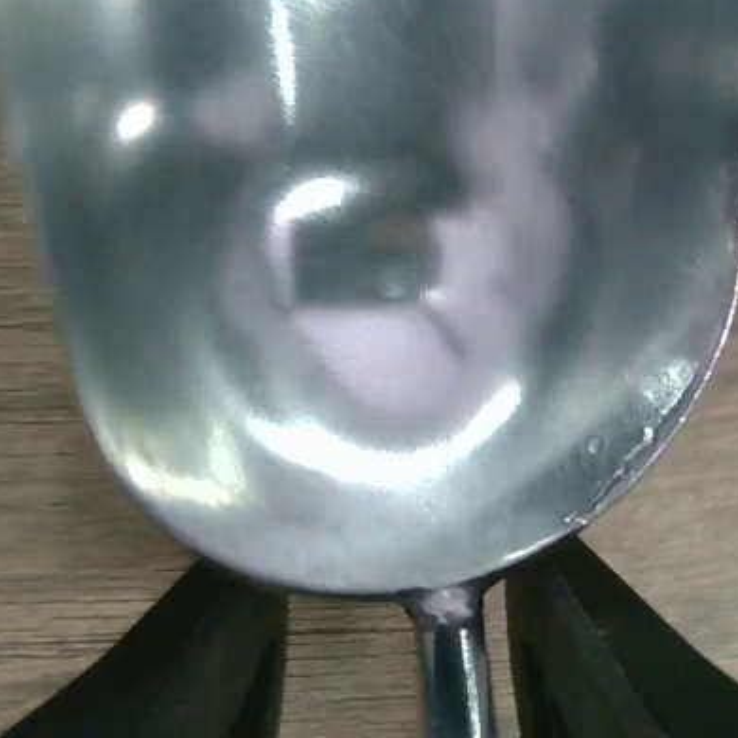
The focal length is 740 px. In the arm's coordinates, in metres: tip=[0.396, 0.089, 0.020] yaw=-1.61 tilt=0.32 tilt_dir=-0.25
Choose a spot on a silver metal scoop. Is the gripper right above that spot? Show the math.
Silver metal scoop: at (383, 114)
Where the gripper would land: (393, 528)
Error right in the image ≈ -0.001 m
Error up in the image ≈ 0.056 m
Image right, in the arm's axes = (cos(yaw), sin(yaw)) = (cos(-1.61), sin(-1.61)) = (-0.039, -0.999)
Image up, in the arm's axes = (-sin(yaw), cos(yaw)) = (0.999, -0.039)
Move = error right × image right + error up × image up = -0.001 × (-0.039, -0.999) + 0.056 × (0.999, -0.039) = (0.056, -0.001) m
Target = tip + move = (0.396, 0.089) + (0.056, -0.001) = (0.452, 0.088) m
Length of the move = √(0.056² + (-0.001)²) = 0.056 m
Lined up (within 0.02 m)? 0.056 ≥ 0.02, so no
